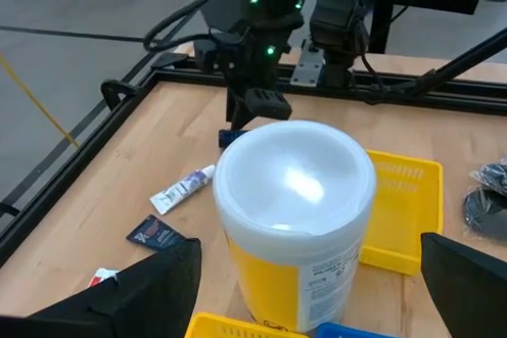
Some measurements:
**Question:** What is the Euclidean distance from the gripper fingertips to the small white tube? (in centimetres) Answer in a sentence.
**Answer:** The small white tube lies roughly 39.2 centimetres from the fingertips.

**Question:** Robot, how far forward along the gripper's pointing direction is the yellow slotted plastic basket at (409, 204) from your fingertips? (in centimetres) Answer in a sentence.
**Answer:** Along the tool axis, the yellow slotted plastic basket at (409, 204) sits beyond the tool tip by 32.4 centimetres.

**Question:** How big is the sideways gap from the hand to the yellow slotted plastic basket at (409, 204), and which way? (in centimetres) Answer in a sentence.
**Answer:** The lateral move that lines the hand up with the yellow slotted plastic basket at (409, 204) is 16.9 centimetres to the right.

